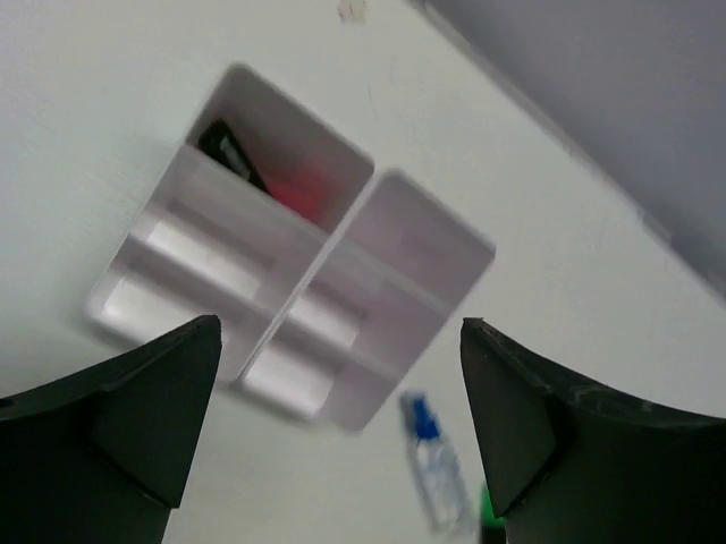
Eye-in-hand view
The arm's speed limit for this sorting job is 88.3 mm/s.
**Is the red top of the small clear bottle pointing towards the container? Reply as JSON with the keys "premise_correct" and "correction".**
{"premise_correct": false, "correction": "The top of the small clear bottle is blue, not red."}

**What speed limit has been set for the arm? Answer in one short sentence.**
The arm's speed limit is 88.3 mm/s.

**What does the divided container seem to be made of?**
It seems to be made of plastic.

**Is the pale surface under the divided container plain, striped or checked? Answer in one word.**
Plain

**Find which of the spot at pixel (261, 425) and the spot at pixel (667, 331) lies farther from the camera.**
the spot at pixel (667, 331)

